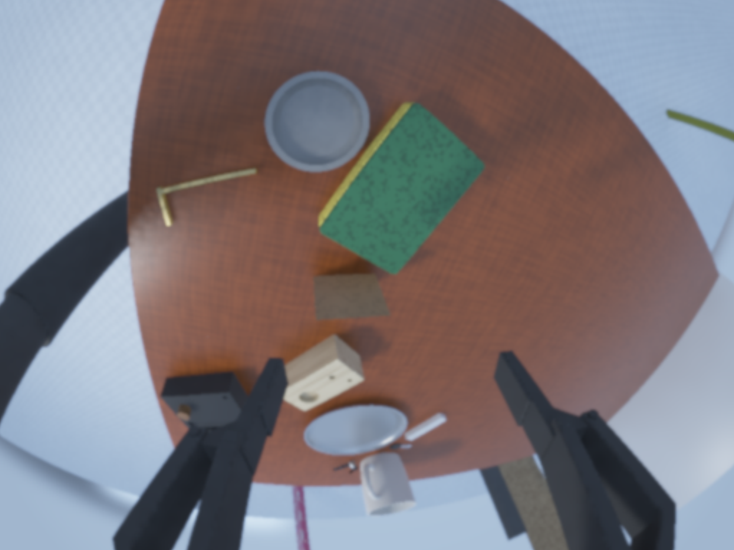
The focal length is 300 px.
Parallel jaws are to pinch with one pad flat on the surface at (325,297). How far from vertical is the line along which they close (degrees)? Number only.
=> 90
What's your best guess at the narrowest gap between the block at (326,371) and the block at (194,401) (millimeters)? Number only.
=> 49
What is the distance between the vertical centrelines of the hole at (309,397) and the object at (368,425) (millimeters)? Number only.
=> 146
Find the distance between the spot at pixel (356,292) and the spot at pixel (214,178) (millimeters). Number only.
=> 137
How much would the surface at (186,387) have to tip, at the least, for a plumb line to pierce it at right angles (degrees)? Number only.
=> 90
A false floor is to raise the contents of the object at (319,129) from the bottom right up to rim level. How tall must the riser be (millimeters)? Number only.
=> 9
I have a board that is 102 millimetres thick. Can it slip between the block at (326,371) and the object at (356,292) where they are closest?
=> Nope
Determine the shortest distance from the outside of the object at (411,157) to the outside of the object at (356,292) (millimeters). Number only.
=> 16
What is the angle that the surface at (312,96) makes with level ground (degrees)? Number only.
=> 0
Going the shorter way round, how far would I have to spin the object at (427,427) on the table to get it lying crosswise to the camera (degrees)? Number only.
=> 42
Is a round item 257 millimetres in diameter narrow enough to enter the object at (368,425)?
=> Nope
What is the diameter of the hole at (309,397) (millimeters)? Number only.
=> 21
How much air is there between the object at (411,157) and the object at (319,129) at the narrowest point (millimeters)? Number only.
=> 7
